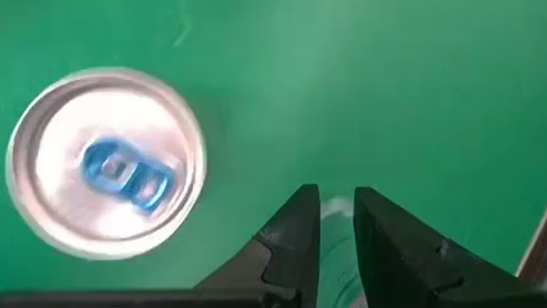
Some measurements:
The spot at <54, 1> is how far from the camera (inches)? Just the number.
9.2
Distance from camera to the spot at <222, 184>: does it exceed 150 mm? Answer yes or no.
yes
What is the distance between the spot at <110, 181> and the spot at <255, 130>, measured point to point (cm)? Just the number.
14.3
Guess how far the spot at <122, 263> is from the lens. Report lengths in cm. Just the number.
25.7
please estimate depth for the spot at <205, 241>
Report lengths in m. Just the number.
0.260
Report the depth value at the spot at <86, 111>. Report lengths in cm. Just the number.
11.5
